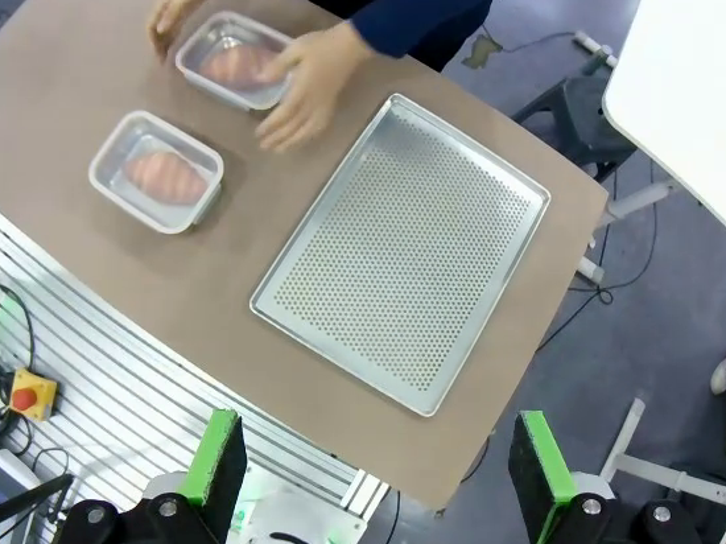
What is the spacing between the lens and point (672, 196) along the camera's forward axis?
1.79m

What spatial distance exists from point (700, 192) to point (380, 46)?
704 millimetres

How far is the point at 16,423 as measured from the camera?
2.330ft

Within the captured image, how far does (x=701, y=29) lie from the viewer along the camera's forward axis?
0.87 m

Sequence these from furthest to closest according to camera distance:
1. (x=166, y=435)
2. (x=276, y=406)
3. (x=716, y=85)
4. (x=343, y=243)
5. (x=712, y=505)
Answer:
(x=712, y=505)
(x=716, y=85)
(x=166, y=435)
(x=343, y=243)
(x=276, y=406)

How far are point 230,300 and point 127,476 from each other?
405mm

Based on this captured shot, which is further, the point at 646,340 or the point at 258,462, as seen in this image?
the point at 646,340

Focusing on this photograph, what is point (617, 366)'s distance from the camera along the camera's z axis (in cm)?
164.9

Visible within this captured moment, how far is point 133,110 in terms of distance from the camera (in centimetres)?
69.1

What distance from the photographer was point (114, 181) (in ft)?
2.17

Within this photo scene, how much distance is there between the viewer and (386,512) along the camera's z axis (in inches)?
58.17

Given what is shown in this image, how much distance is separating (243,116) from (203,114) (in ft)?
0.21

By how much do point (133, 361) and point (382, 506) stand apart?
1068 mm

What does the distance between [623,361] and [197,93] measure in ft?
5.64

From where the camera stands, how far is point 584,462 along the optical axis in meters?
1.58

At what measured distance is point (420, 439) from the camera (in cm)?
66.0

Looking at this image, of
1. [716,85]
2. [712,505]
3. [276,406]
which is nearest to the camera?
[276,406]

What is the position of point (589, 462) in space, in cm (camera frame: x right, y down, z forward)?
(86.2, 72.5, 158.2)

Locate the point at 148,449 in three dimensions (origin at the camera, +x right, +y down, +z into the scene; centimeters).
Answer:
(-38.0, 30.9, 74.3)

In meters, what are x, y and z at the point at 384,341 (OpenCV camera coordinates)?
(0.031, 0.099, 0.675)

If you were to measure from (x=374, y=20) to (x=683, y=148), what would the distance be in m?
0.69

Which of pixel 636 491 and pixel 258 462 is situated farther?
pixel 636 491
